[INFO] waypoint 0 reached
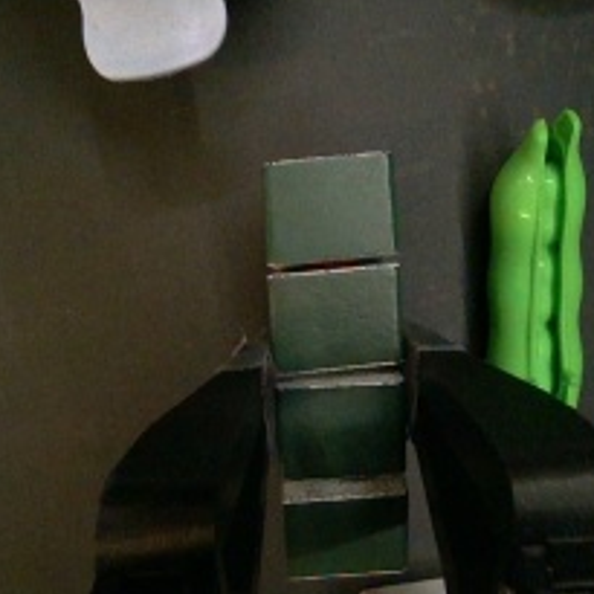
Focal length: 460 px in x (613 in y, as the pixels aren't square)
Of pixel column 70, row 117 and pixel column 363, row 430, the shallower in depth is pixel column 363, row 430.
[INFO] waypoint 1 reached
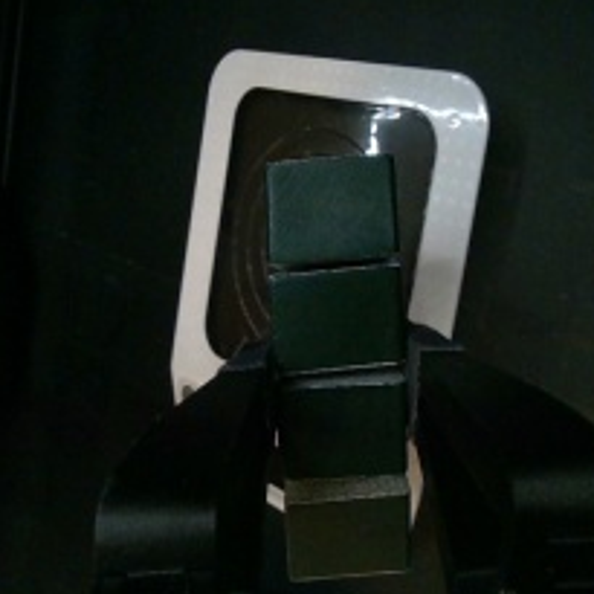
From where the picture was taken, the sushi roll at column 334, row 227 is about thirteen centimetres away.
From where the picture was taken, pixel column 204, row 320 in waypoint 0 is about eighteen centimetres away.
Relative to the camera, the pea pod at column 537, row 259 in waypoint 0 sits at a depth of sixteen centimetres.
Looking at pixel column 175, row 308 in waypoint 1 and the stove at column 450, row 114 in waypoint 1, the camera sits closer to the stove at column 450, row 114 in waypoint 1.
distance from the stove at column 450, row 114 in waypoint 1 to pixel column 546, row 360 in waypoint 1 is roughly nine centimetres
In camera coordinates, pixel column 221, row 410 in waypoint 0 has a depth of ten centimetres.
